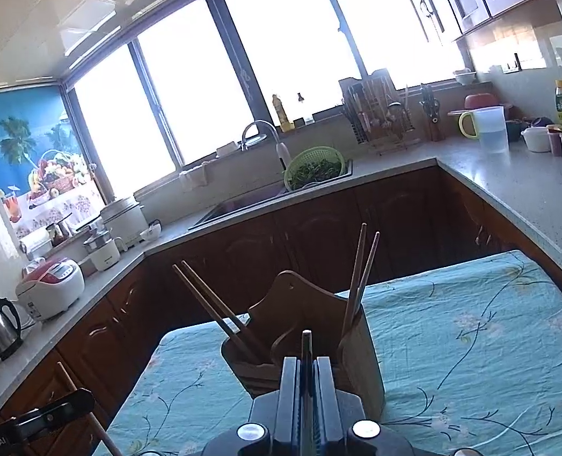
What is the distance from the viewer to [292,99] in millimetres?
1975

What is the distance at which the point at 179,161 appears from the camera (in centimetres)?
220.0

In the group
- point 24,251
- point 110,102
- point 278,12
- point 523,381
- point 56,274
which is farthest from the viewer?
point 110,102

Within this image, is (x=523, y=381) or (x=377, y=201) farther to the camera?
(x=377, y=201)

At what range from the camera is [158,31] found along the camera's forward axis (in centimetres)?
190.6

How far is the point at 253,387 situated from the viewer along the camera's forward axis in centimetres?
33.1

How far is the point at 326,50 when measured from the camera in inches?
72.88

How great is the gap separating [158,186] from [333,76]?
1.336m

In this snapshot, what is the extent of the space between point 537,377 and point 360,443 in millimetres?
336

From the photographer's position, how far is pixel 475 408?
26.0 cm

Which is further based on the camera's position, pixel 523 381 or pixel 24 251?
pixel 24 251

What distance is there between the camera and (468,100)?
1344mm

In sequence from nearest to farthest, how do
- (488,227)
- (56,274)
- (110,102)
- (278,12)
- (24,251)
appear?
(488,227), (56,274), (24,251), (278,12), (110,102)

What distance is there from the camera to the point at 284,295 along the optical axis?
1.089ft

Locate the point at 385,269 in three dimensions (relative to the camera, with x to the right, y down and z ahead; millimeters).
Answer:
(444, 169, 1356)

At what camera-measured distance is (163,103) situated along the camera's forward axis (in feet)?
6.890

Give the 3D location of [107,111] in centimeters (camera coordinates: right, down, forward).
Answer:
(-129.2, -91.4, 213.3)

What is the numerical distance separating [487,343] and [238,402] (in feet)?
1.138

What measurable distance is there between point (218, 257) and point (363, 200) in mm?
697

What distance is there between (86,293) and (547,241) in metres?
1.570

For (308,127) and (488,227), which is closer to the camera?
(488,227)

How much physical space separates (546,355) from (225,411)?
1.406 feet

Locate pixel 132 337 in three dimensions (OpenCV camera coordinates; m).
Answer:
(-0.683, 0.471, 1.331)
